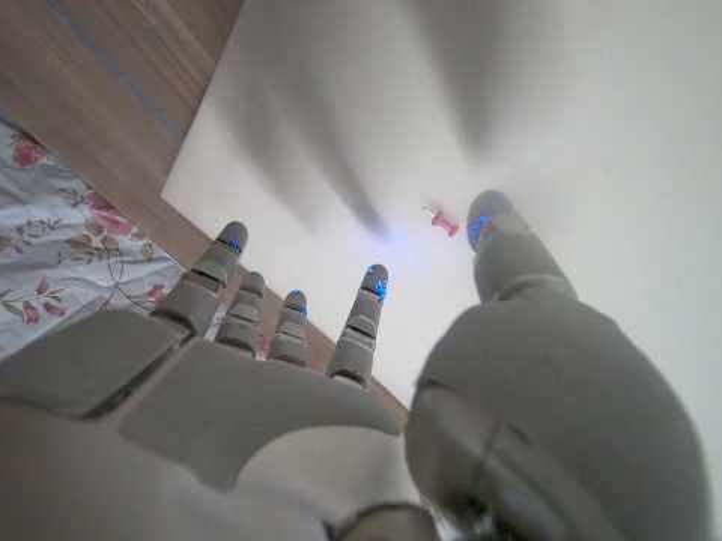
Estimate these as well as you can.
3D dist the surface at (334, 132) to the surface at (80, 181) (centimeters): 42.1
viewer distance to the pink push pin at (439, 223) (centimeters): 18.6
the surface at (80, 181) range from camera (centimeters): 41.4
deeper of the surface at (334, 132) and the surface at (215, 131): surface at (215, 131)
the pink push pin at (439, 223)–the surface at (468, 123) distance (centimeters): 5.2
the surface at (468, 123) camera depth (centimeters): 14.7
the surface at (655, 131) distance from lens (centimeters): 12.3
camera depth of the surface at (103, 93) (centimeters): 26.0
